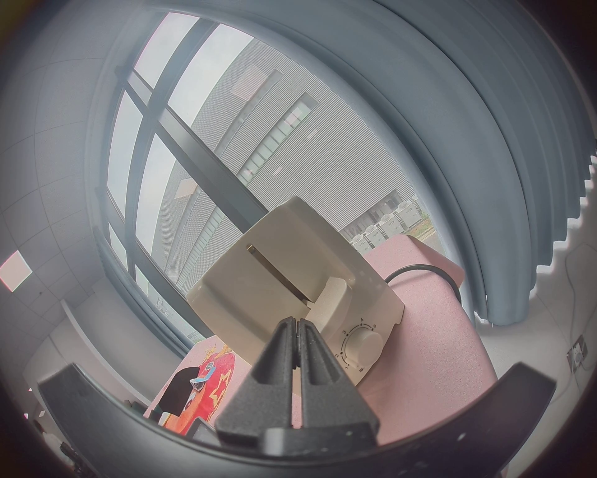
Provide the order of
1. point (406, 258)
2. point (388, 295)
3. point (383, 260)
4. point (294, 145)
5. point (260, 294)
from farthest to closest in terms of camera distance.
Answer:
point (294, 145) > point (383, 260) > point (406, 258) > point (388, 295) > point (260, 294)

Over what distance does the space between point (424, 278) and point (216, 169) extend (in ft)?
2.471

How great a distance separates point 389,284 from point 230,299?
0.185m

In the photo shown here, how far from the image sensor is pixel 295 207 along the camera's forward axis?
0.118m

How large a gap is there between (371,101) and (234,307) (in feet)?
1.414

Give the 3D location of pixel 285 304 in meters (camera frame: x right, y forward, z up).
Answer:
(-0.009, 0.108, -0.046)

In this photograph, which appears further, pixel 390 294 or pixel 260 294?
pixel 390 294

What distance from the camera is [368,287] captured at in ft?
0.415

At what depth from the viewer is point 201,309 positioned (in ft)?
0.297

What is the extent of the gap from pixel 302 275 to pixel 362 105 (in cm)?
38.4

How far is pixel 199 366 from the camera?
428mm

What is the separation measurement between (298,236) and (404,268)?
0.144m

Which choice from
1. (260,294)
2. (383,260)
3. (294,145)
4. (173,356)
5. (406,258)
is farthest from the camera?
(173,356)

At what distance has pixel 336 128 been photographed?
46.1 centimetres

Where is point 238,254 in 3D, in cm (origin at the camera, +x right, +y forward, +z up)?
(-3.9, 10.3, -1.0)

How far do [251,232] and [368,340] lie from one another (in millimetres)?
114

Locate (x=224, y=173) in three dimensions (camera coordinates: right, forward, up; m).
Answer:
(-0.314, 0.626, 0.277)

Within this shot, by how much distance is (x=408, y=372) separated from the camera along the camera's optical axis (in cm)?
9.0

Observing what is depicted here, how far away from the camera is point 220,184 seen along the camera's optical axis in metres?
0.608

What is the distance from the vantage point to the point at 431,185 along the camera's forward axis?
1.034 feet

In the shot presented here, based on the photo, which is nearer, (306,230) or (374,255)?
(306,230)

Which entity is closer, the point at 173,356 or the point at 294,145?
the point at 294,145

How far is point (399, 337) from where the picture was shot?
12.3cm
